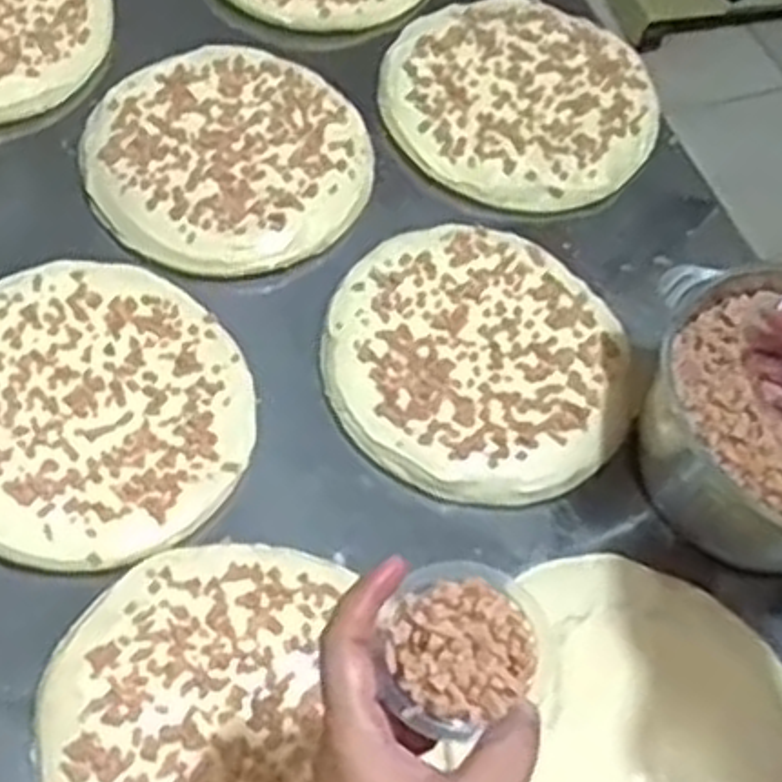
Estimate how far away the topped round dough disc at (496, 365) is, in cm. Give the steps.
Edges: (318, 363), (633, 363)
Actual size ≈ 20.0 cm
Size in the image = 633 − 318 = 315 px
Focal length ≈ 1160 px
Distance = focal length × actual size / size in the image = 1160 × 20.0 / 315 = 73.7 cm
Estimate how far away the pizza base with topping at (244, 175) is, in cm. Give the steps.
Edges: (78, 160), (375, 160)
Actual size ≈ 21.2 cm
Size in the image = 375 − 78 = 297 px
Distance = focal length × actual size / size in the image = 1160 × 21.2 / 297 = 82.8 cm
